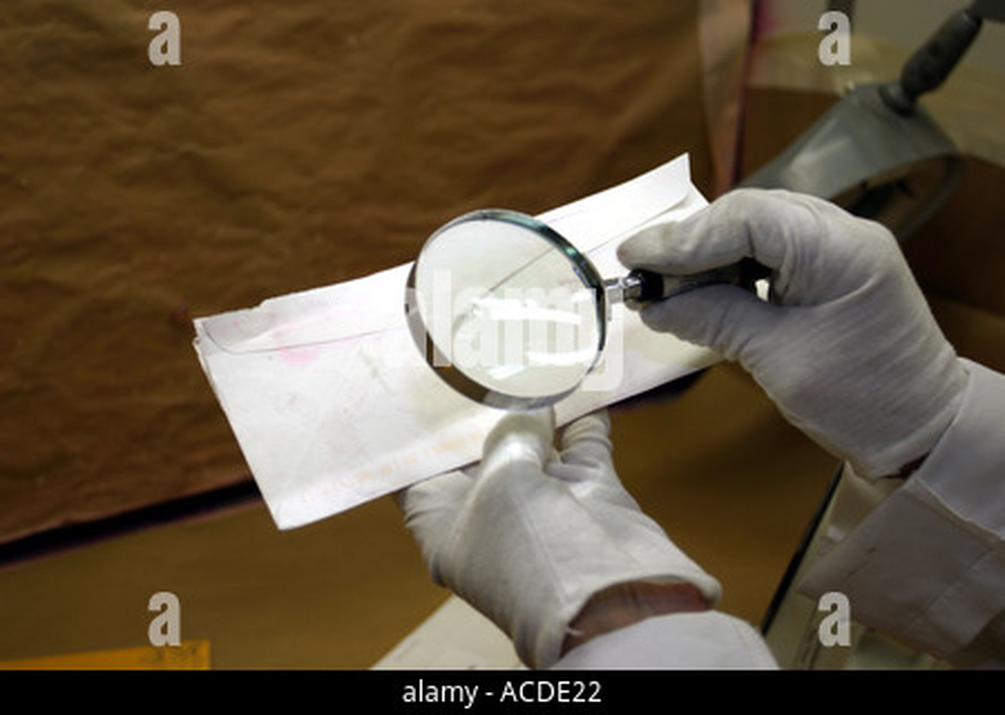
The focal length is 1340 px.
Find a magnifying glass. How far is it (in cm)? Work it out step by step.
Location: (523, 304)
Endpoints: (407, 313), (764, 273)
Apparent size = √((764 - 407)² + (313 - 273)²) = 359 px
True size ≈ 15.3 cm
Depth = focal length × true size / apparent size = 1340 × 15.3 / 359 = 57.1 cm
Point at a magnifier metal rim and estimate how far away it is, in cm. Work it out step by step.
Location: (456, 372)
Endpoints: (445, 380), (566, 240)
Apparent size = √((566 - 445)² + (380 - 240)²) = 185 px
True size ≈ 7.8 cm
Depth = focal length × true size / apparent size = 1340 × 7.8 / 185 = 56.5 cm
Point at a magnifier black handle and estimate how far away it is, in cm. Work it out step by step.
Location: (695, 280)
Endpoints: (626, 293), (769, 271)
Apparent size = √((769 - 626)² + (293 - 271)²) = 145 px
True size ≈ 6.4 cm
Depth = focal length × true size / apparent size = 1340 × 6.4 / 145 = 59.1 cm
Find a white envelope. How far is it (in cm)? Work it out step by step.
Location: (378, 385)
Endpoints: (235, 434), (704, 202)
Apparent size = √((704 - 235)² + (434 - 202)²) = 523 px
True size ≈ 23.8 cm
Depth = focal length × true size / apparent size = 1340 × 23.8 / 523 = 61.0 cm
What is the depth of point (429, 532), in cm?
57.3
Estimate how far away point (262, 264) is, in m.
0.762
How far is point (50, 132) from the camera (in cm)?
68.7
